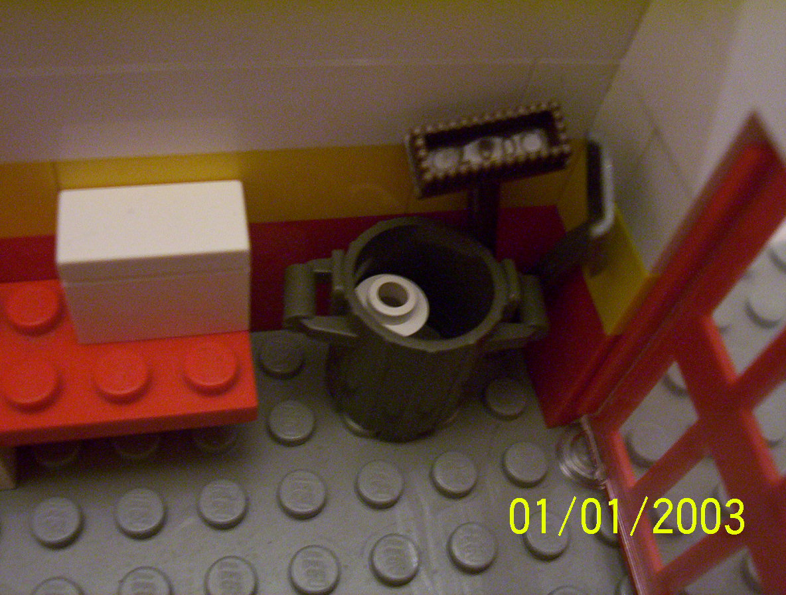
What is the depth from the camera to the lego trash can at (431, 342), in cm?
10.0
